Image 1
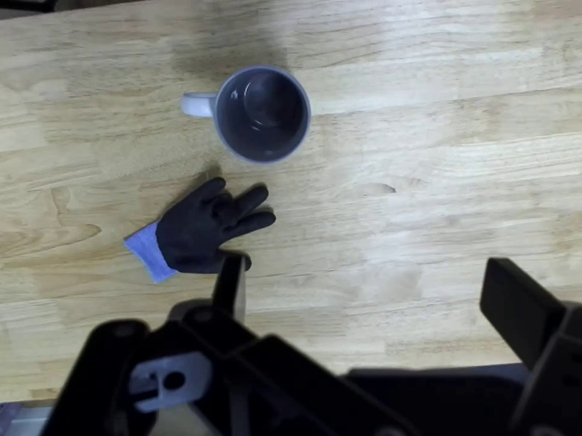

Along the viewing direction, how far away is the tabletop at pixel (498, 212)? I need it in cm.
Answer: The picture puts the tabletop at pixel (498, 212) at a depth of 55.0cm.
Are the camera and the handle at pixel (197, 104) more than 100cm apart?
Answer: no
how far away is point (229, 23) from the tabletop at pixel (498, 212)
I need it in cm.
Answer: Point (229, 23) lies at a distance from the tabletop at pixel (498, 212) of about 38.6cm.
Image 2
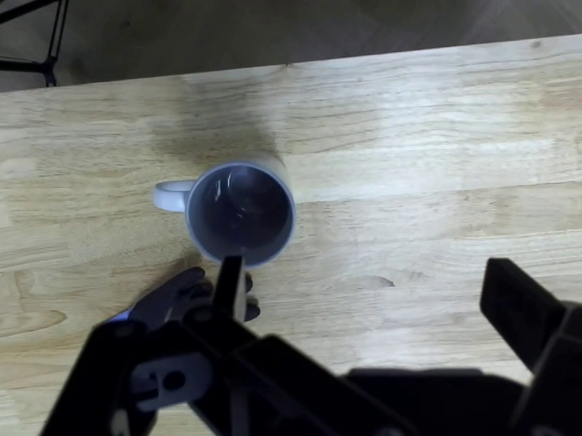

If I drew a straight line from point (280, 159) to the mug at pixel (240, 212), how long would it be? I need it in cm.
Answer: The mug at pixel (240, 212) lies at a distance from point (280, 159) of about 6.7cm.
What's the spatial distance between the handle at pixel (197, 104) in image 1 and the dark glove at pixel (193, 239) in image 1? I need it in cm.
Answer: The distance from the handle at pixel (197, 104) in image 1 to the dark glove at pixel (193, 239) in image 1 is 19.7cm.
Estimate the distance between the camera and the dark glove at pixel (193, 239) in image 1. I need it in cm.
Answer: The dark glove at pixel (193, 239) in image 1 appears at a camera distance of 54.6cm.
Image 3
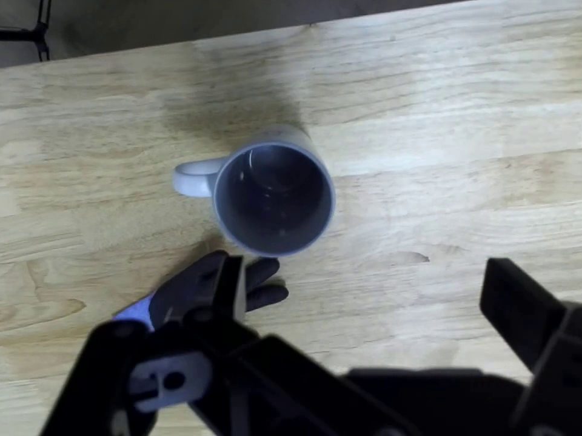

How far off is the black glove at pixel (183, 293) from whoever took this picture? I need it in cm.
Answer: The estimated depth of the black glove at pixel (183, 293) from the camera is 45.5cm.
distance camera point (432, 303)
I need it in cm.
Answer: Point (432, 303) has a depth from the camera of 47.8cm.
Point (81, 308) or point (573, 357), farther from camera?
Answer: Of the two, point (81, 308) and point (573, 357), the farther is point (81, 308).
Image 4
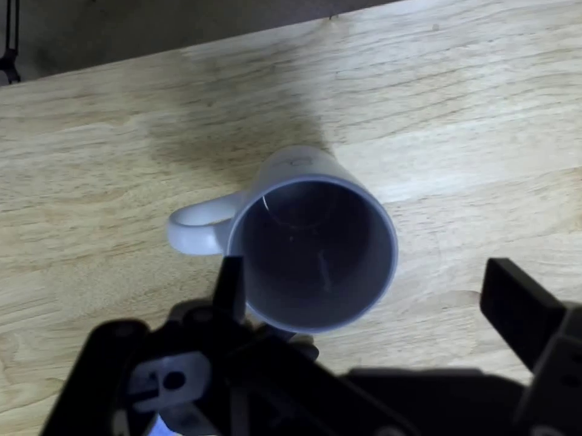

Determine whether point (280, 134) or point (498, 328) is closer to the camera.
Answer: Of point (280, 134) and point (498, 328), the shallower in depth is point (498, 328).
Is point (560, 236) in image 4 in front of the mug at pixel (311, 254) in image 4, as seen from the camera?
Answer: no
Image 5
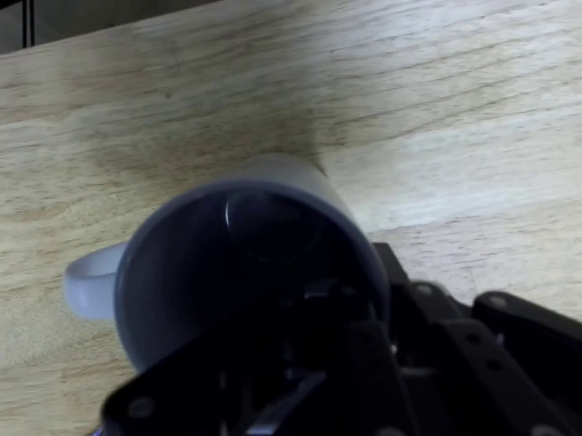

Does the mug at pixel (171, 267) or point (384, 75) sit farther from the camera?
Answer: Ranking the mug at pixel (171, 267) and point (384, 75) by depth, the farther comes out as point (384, 75).
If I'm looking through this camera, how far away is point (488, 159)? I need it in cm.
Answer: Measured from the camera, point (488, 159) is 24.4cm away.
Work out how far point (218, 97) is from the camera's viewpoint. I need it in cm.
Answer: Point (218, 97) appears at a camera distance of 24.3cm.
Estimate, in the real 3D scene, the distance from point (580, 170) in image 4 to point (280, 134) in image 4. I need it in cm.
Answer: The Euclidean distance from point (580, 170) in image 4 to point (280, 134) in image 4 measures 22.7cm.
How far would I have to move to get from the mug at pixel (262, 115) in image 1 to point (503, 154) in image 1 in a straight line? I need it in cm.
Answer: The distance from the mug at pixel (262, 115) in image 1 to point (503, 154) in image 1 is 28.4cm.
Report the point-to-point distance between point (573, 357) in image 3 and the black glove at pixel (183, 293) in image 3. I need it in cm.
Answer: The vector from point (573, 357) in image 3 to the black glove at pixel (183, 293) in image 3 has a length of 40.3cm.
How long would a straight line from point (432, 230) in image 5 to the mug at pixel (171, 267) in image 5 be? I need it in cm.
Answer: The Euclidean distance from point (432, 230) in image 5 to the mug at pixel (171, 267) in image 5 measures 15.4cm.
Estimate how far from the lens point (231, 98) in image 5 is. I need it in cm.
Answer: Point (231, 98) in image 5 has a depth from the camera of 24.2cm.
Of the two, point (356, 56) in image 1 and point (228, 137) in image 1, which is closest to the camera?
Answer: Comparing how far point (356, 56) in image 1 and point (228, 137) in image 1 are from the camera, the nearer is point (228, 137) in image 1.
